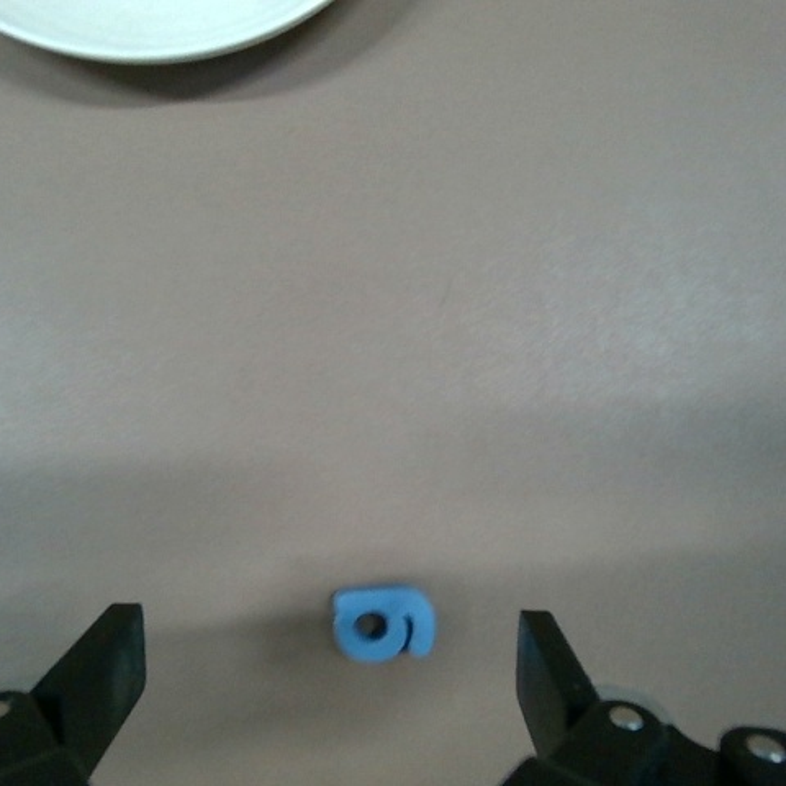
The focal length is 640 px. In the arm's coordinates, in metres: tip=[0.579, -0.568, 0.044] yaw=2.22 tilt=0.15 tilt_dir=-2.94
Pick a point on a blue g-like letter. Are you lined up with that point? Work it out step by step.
Blue g-like letter: pixel (383, 626)
Where the gripper would land: (332, 594)
Offset right in the picture: about 0.017 m
Offset up in the picture: about -0.010 m
Picture right, in the arm's axes = (cos(yaw), sin(yaw)) = (cos(2.22), sin(2.22)) = (-0.605, 0.797)
Picture up, in the arm's axes = (-sin(yaw), cos(yaw)) = (-0.797, -0.605)
Move = offset right * picture right + offset up * picture up = 0.017 * (-0.605, 0.797) + (-0.010) * (-0.797, -0.605) = (-0.002, 0.020) m
Goal = tip + move = (0.579, -0.568) + (-0.002, 0.020) = (0.577, -0.548) m
Distance to move = sqrt((-0.002)^2 + 0.020^2) = 0.02010 m
Lined up (within 0.02 m)? 0.02010 >= 0.02, so no
